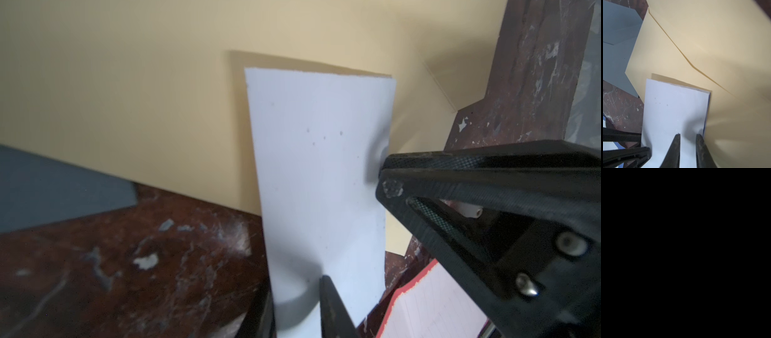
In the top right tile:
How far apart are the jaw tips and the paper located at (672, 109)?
I estimate 3 cm.

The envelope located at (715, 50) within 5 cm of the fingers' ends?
No.

